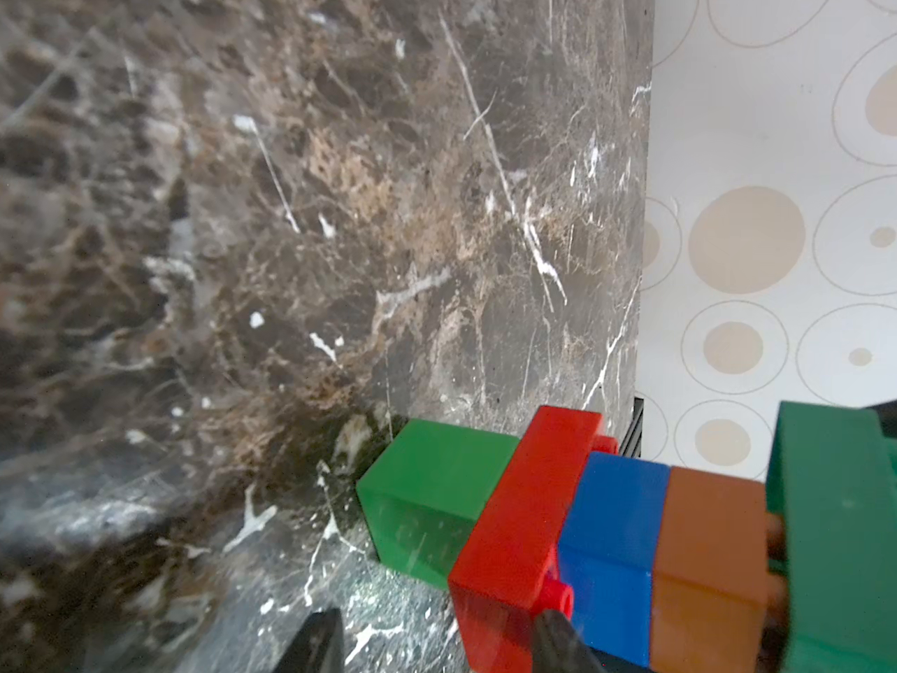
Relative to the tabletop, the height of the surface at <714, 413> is 3.2 inches.
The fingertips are 1.6 inches off the tabletop.
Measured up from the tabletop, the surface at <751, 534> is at 3.7 inches.
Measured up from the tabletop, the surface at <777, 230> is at 4.7 inches.
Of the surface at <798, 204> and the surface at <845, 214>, the surface at <845, 214> is higher.
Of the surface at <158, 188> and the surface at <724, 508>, the surface at <724, 508> is higher.
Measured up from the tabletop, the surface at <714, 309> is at 2.8 inches.
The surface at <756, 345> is 4.5 inches above the tabletop.
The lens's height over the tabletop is 3.4 inches.
